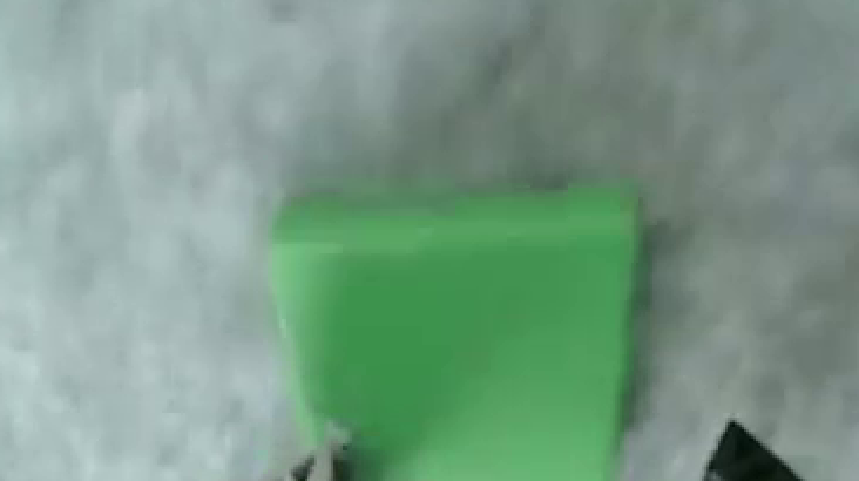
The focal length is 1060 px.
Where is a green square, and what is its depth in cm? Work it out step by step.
Pixel: (458, 332)
Endpoints: (287, 340), (630, 340)
Span in pixels = 630 − 287 = 343 px
Real span ≈ 3.6 cm
Depth = focal length × real span / span in pixels = 1060 × 3.6 / 343 = 11.1 cm
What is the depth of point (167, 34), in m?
0.100
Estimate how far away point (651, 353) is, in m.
0.122
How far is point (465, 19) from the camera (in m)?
0.100
